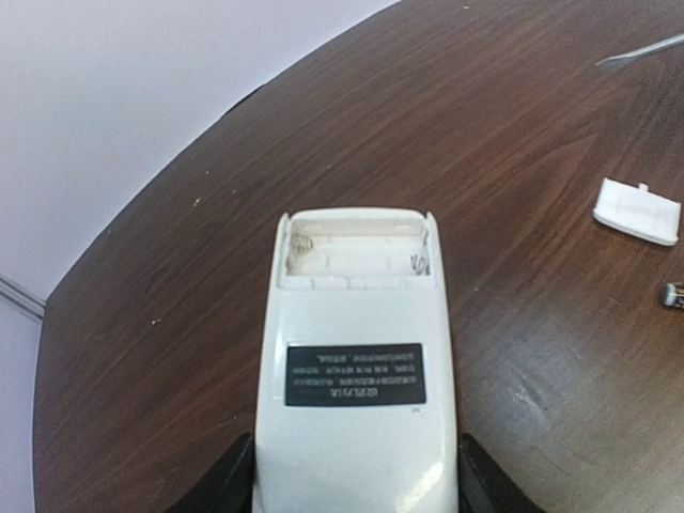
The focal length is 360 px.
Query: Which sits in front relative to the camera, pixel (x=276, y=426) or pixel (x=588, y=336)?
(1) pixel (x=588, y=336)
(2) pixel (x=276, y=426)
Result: 2
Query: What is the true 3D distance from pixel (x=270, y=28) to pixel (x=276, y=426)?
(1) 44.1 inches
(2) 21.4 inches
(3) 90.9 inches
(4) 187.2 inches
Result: 2
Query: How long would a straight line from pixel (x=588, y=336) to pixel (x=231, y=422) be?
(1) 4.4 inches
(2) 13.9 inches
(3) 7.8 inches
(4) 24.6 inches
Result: 3
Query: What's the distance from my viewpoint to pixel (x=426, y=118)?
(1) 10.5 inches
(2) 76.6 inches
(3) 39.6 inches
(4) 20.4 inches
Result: 1
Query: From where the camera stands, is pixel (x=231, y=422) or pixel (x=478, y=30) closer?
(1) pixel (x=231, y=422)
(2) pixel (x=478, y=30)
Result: 1
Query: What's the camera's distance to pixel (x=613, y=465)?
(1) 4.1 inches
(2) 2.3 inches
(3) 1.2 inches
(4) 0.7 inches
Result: 1
